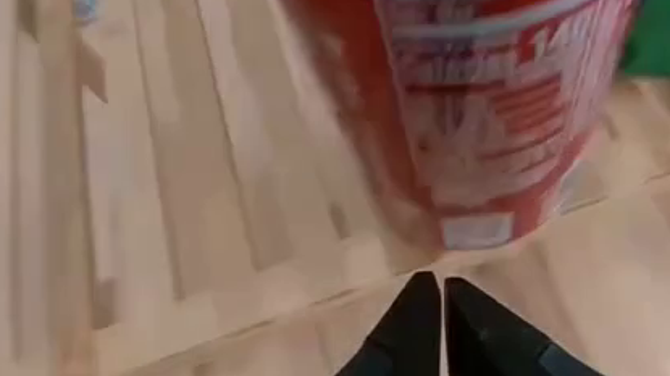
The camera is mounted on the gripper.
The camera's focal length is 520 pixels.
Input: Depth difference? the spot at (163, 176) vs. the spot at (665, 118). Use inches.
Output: Around 1.4 inches, I think.
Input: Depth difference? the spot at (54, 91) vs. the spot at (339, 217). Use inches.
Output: Around 2.3 inches, I think.
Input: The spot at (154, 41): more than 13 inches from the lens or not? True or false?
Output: False.
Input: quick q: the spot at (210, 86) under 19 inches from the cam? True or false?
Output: True.
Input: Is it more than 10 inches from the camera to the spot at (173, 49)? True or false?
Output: False.
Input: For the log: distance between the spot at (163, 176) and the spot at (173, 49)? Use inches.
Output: Just about 2.2 inches.
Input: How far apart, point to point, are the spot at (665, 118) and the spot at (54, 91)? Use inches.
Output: Straight line: 8.9 inches.
